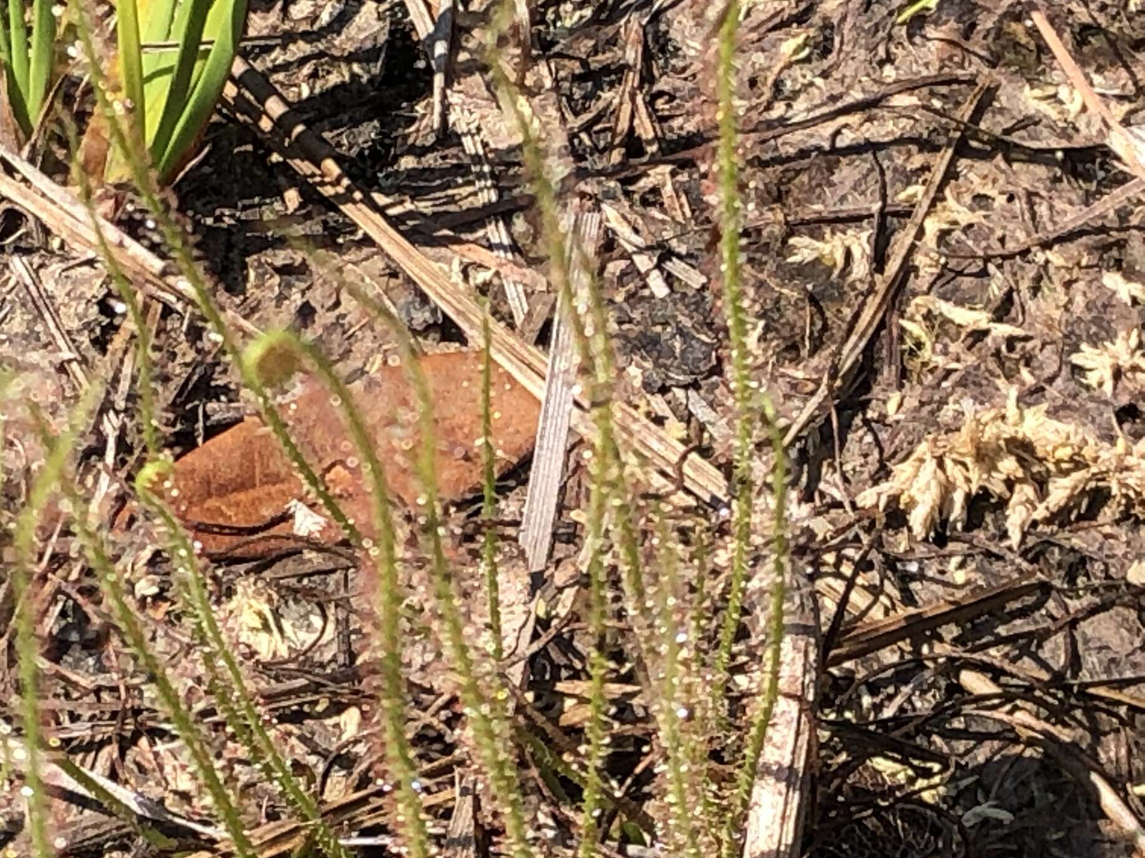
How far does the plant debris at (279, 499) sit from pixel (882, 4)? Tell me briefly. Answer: Roughly 129 mm.
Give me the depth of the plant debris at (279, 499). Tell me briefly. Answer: 339 mm, roughly.
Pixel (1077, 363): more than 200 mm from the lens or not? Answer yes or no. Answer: Yes
